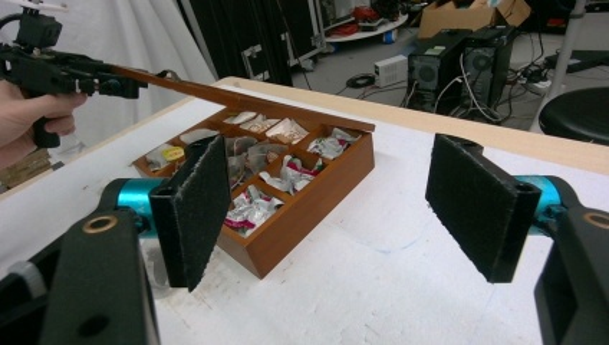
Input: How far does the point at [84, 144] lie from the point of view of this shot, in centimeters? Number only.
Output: 164.9
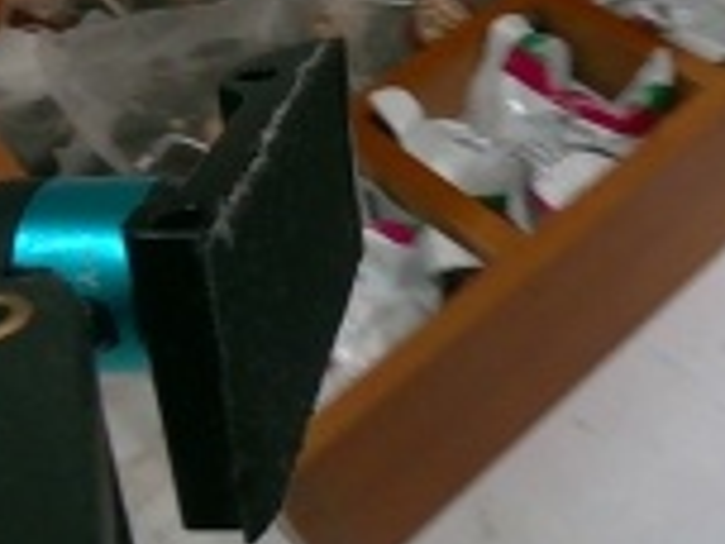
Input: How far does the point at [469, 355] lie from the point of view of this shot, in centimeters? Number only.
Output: 20.3
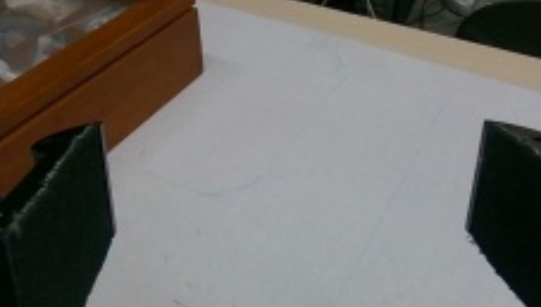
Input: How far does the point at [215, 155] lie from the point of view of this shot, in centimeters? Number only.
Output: 31.7
